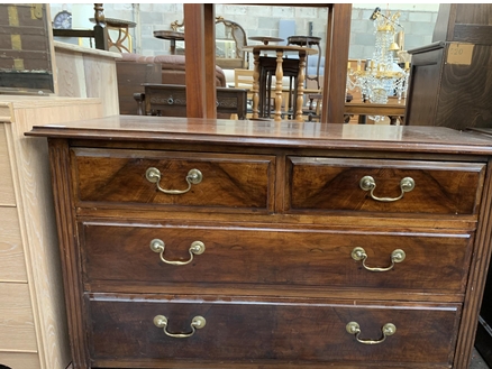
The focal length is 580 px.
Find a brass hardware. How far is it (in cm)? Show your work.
Location: (372, 186)
Opposite edges: (360, 185), (412, 188)
Apparent span = sqrt((412 - 360)^2 + (188 - 185)^2) = 52 px
Actual span ≈ 12.6 cm
Depth = focal length * actual span / apparent span = 580 * 12.6 / 52 = 140.5 cm
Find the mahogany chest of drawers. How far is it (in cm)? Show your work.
Location: (273, 245)
Opposite edges: (61, 238), (489, 248)
Apparent span = sqrt((489 - 61)^2 + (248 - 238)^2) = 428 px
Actual span ≈ 105.5 cm
Depth = focal length * actual span / apparent span = 580 * 105.5 / 428 = 143.0 cm
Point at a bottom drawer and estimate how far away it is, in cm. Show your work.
Location: (272, 335)
Opposite edges: (93, 332), (454, 339)
Apparent span = sqrt((454 - 93)^2 + (339 - 332)^2) = 361 px
Actual span ≈ 92.8 cm
Depth = focal length * actual span / apparent span = 580 * 92.8 / 361 = 149.1 cm
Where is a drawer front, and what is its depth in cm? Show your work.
Location: (273, 256)
Opposite edges: (84, 252), (468, 263)
Apparent span = sqrt((468 - 84)^2 + (263 - 252)^2) = 384 px
Actual span ≈ 95.2 cm
Depth = focal length * actual span / apparent span = 580 * 95.2 / 384 = 143.8 cm
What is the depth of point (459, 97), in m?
1.902
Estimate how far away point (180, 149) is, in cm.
137.1
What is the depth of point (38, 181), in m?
1.430
